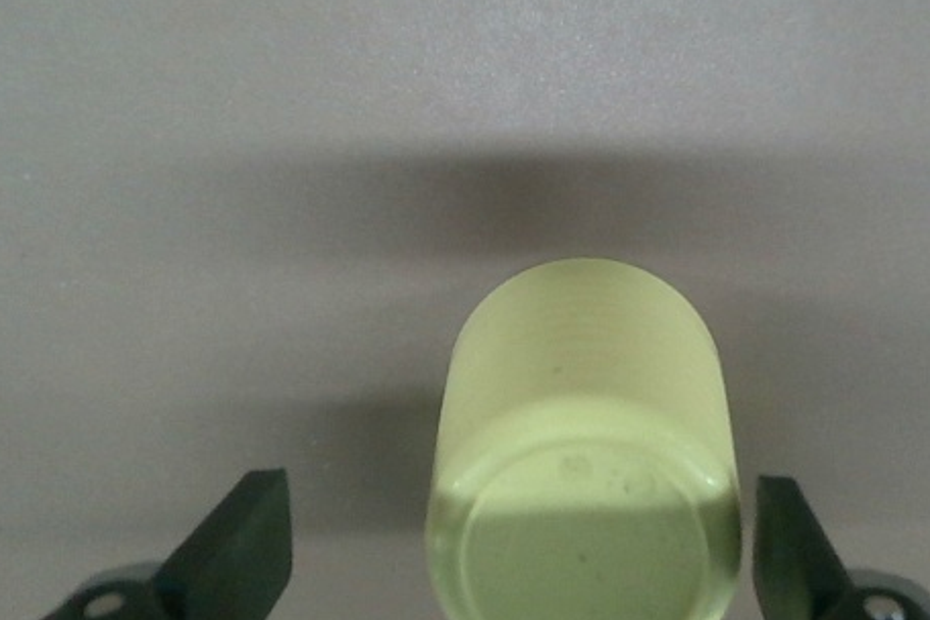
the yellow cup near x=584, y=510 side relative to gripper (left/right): Right
